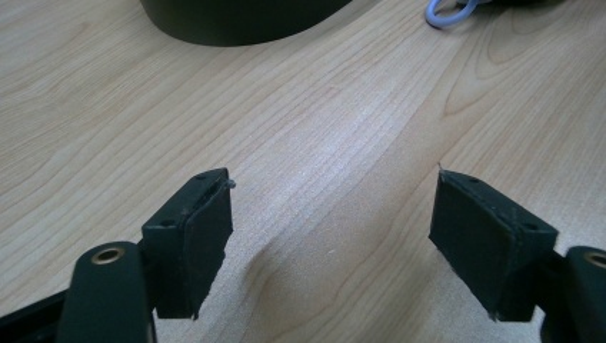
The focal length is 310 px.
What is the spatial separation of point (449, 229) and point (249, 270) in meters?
0.069

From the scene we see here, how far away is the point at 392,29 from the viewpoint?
0.587ft

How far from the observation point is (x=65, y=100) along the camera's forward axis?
16.7 cm

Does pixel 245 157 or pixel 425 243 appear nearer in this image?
pixel 425 243

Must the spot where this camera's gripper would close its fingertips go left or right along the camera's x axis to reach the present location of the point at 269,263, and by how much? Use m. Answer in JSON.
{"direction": "left", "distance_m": 0.022}

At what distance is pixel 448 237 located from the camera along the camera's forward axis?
86mm

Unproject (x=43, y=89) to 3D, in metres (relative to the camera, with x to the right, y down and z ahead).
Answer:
(-0.146, -0.046, 0.174)

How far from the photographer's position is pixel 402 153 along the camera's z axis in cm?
13.4

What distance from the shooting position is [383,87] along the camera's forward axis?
6.10 inches

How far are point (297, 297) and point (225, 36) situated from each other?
14.6 cm

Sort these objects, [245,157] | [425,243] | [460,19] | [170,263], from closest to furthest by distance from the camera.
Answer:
[170,263]
[425,243]
[245,157]
[460,19]

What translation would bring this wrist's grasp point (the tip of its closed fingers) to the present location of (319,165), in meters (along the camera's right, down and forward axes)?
(-0.003, -0.009, 0.022)

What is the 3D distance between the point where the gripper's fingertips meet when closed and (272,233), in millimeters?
29

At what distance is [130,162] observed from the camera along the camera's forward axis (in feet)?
0.468

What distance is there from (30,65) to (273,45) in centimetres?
14.8

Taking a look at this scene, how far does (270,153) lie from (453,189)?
0.261 feet

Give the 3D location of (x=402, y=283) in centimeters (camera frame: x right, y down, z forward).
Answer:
(3.5, 3.9, 10.7)

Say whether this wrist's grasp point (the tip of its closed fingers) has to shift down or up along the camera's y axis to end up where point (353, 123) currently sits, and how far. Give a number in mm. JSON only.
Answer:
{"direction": "up", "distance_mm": 29}

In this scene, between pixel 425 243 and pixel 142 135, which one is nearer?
pixel 425 243

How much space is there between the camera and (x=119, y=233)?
0.124m

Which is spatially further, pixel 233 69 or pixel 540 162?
pixel 233 69

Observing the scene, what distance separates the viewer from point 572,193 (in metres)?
0.119

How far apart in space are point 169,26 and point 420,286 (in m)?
0.192

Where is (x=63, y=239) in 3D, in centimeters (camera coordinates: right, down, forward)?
(-9.6, 2.8, 12.4)

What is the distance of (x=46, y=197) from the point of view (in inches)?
5.33

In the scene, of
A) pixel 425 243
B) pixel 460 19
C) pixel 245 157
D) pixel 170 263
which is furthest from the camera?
pixel 460 19

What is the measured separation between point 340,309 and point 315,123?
81 millimetres
